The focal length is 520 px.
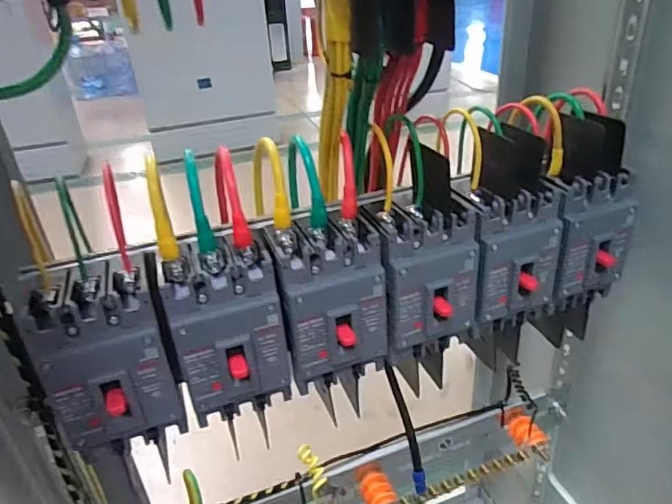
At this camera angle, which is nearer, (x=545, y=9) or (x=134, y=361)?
(x=134, y=361)

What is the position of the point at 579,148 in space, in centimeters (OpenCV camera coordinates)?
(20.6, -8.8, 43.9)

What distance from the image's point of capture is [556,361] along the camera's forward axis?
62.9 centimetres

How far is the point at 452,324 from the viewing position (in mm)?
433

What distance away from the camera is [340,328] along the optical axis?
1.291ft

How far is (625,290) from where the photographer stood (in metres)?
0.585

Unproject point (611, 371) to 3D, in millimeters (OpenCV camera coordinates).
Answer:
(334, 145, 627)

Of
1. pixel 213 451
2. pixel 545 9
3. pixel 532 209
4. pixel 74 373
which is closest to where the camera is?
pixel 74 373

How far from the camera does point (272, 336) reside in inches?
14.88

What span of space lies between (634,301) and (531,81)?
27.8 cm

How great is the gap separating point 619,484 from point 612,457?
0.034m

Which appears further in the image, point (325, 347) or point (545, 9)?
point (545, 9)

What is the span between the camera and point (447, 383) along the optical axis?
3.935 feet

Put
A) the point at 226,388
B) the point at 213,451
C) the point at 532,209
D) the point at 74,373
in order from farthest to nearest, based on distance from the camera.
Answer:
the point at 213,451 → the point at 532,209 → the point at 226,388 → the point at 74,373

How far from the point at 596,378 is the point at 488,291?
1.030 feet

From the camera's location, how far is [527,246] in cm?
42.5

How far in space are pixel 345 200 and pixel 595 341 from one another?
0.419 meters

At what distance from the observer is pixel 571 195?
42.9 cm

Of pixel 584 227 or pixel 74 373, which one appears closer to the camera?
pixel 74 373

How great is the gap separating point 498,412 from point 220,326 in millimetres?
415

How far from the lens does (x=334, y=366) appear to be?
1.353 ft

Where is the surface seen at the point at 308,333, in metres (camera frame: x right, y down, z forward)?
(-0.021, 0.060, 0.387)

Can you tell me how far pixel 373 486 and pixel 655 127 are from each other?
1.548ft
